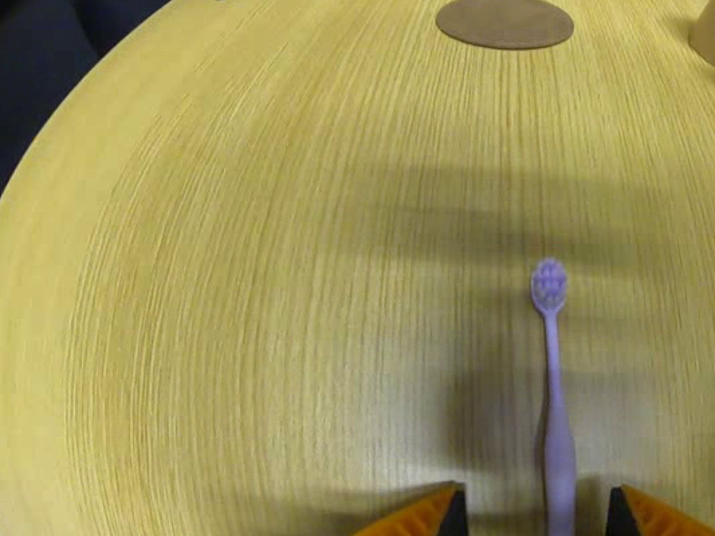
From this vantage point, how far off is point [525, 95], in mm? 183 mm
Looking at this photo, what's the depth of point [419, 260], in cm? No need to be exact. 16 cm
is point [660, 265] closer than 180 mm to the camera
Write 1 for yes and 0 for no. 1
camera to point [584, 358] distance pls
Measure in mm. 126 mm
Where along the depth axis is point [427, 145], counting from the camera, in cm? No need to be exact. 18 cm
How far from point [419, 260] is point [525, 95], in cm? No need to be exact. 11 cm
